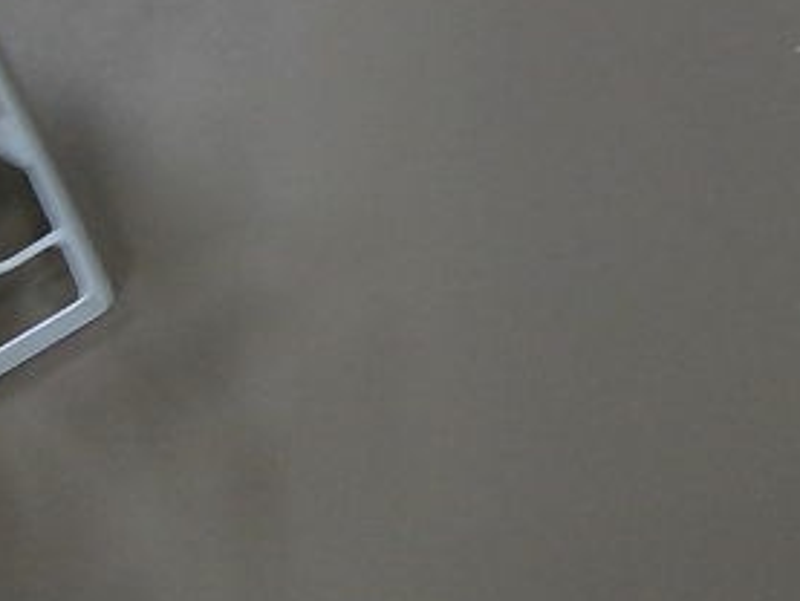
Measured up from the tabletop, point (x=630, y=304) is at 0 mm.
